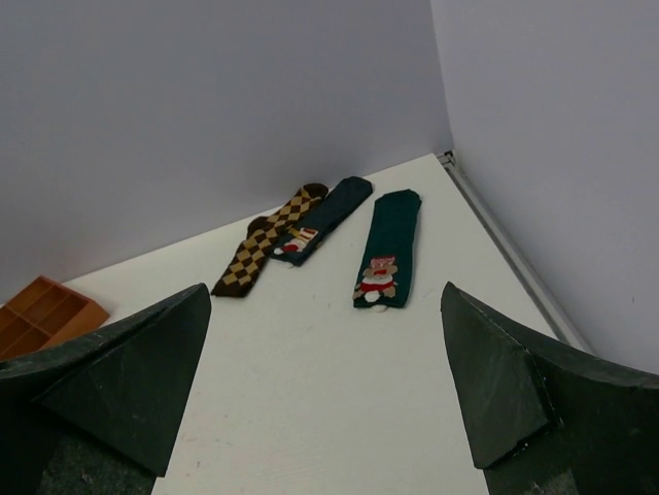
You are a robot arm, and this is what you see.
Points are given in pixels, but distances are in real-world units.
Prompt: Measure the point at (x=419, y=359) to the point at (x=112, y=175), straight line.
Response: Just about 67.5 cm.

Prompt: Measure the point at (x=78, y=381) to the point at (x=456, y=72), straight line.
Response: Just about 69.9 cm.

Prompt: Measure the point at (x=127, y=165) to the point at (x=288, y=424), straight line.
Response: Just about 58.4 cm.

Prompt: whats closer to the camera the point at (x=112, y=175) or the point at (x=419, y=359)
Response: The point at (x=419, y=359) is closer to the camera.

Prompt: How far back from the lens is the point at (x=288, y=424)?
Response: 49.9 cm, roughly.

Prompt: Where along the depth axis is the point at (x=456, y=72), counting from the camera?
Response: That's 65.5 cm.

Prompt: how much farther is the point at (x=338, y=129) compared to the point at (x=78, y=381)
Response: Just about 71.1 cm.

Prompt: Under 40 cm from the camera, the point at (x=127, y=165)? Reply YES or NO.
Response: NO.

